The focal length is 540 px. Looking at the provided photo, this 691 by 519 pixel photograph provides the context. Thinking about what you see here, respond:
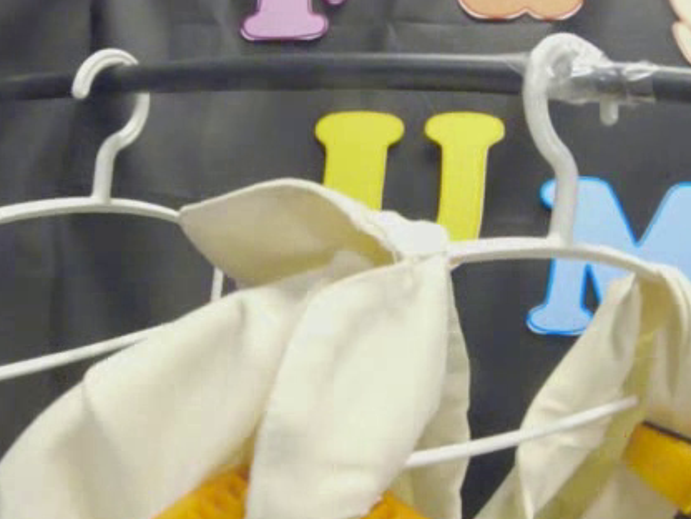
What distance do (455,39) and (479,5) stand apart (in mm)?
91

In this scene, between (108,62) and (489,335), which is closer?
(108,62)

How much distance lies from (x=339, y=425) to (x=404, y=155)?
0.827 metres

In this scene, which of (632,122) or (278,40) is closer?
(632,122)

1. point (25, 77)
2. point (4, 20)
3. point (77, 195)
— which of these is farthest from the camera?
point (77, 195)

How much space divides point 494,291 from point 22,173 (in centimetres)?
90.1

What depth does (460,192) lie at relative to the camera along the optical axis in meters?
0.855

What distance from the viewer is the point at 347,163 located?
36.34 inches

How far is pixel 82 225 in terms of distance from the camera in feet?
3.138

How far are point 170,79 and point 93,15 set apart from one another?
101.5 cm

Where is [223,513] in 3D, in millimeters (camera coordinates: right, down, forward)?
(-27, 71, 114)

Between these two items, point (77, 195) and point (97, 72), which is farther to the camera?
point (77, 195)

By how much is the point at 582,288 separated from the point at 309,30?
0.741m

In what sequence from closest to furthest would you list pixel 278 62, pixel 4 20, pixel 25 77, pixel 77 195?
1. pixel 278 62
2. pixel 25 77
3. pixel 4 20
4. pixel 77 195

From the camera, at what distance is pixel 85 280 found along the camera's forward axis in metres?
0.964

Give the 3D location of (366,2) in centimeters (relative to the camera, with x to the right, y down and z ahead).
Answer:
(5.4, -57.0, 93.4)

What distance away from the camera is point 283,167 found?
3.106 ft

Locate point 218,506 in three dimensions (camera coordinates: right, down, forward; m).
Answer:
(-0.029, 0.071, 0.116)

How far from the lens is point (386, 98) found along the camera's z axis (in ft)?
2.995

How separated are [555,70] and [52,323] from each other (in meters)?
1.083

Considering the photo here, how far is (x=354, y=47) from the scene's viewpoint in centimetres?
94.3

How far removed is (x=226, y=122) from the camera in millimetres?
953

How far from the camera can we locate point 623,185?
2.613 ft
